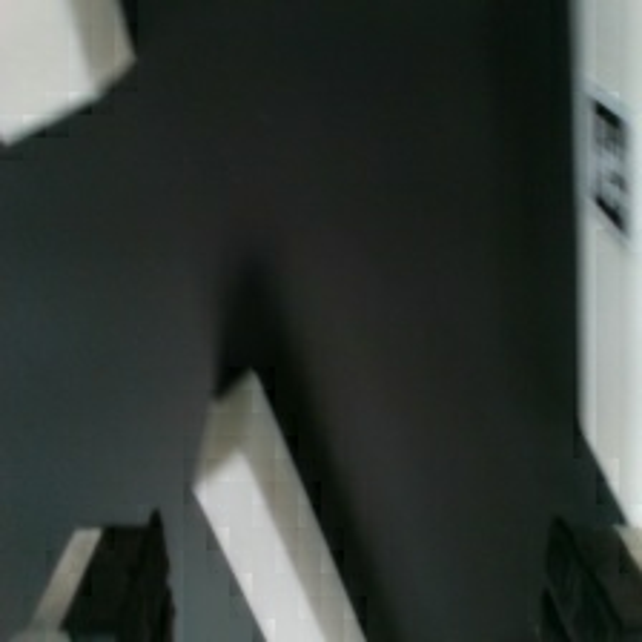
the point at (411, 457) z distance from camera: 19.5 cm
the point at (230, 279) z distance from camera: 17.5 cm
the point at (245, 84) z distance from camera: 15.6 cm
the point at (571, 170) z distance from camera: 16.2 cm
the point at (150, 173) z distance from camera: 16.4 cm
the point at (351, 388) z distance from camera: 18.6 cm
range to the point at (44, 371): 18.7 cm
